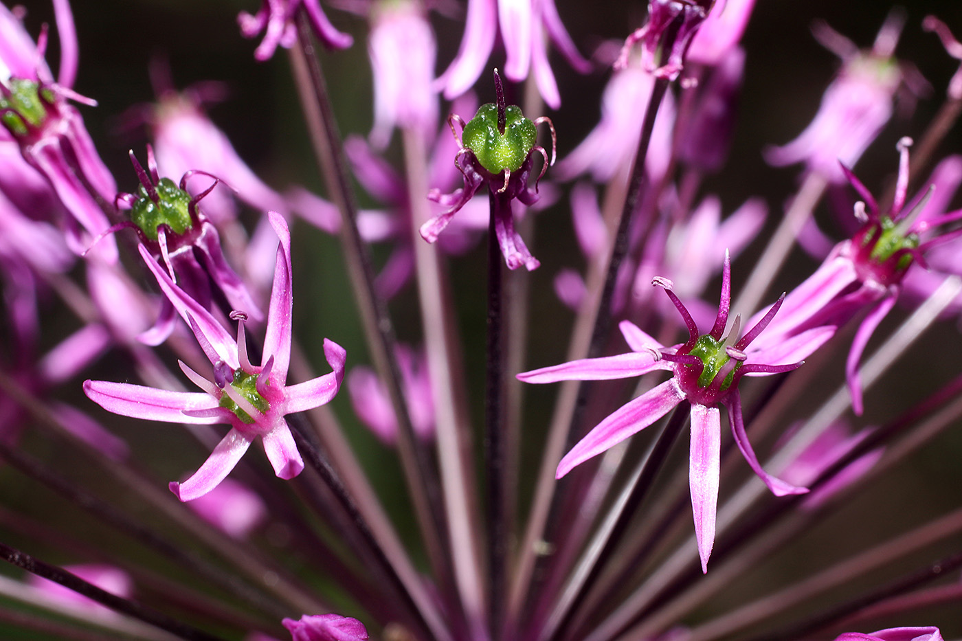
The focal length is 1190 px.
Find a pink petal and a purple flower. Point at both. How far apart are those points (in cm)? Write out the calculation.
Pink petal: at (281, 302), depth ~ 6.7 cm
Purple flower: at (690, 384), depth ~ 6.9 cm
Gap across the image ~ 2.4 cm
Depth gap = 6.9 - 6.7 = 0.2 cm
Distance = sqrt(gap across the image**2 + depth gap**2) = sqrt(2.4**2 + 0.2**2) = 2.4 cm
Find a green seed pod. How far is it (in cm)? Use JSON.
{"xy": [497, 141], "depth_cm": 7.0}
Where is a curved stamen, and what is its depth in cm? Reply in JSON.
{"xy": [723, 300], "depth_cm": 7.0}
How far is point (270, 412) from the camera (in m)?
0.069
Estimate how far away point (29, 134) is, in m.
0.081
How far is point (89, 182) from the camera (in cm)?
8.2
